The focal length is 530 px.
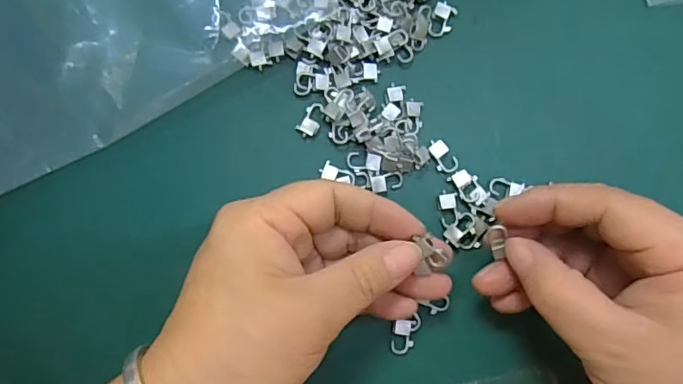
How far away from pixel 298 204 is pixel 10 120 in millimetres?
158

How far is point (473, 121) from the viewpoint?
262mm

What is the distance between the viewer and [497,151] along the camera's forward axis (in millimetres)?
261

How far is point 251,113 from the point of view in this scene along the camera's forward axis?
10.26 inches

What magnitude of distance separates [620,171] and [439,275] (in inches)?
4.40

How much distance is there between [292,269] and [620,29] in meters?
0.205

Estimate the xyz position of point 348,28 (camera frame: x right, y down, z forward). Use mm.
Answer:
(4, -78, 255)

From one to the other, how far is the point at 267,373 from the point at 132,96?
0.498ft

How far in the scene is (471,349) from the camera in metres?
0.255

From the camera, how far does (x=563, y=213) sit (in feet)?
0.659

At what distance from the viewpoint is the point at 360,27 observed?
0.261 m

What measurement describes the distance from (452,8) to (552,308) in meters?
0.152

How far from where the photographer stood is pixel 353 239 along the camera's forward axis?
0.739 ft

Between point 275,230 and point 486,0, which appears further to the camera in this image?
point 486,0

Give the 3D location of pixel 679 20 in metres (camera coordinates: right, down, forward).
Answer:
(0.168, -0.085, 0.264)

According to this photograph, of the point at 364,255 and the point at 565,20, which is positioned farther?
the point at 565,20

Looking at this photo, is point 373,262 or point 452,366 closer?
point 373,262

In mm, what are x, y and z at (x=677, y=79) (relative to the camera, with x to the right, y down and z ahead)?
(165, -55, 260)

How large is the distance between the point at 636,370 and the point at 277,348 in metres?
0.124

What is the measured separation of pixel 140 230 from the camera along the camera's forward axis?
26.2 centimetres

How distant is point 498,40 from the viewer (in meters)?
0.269
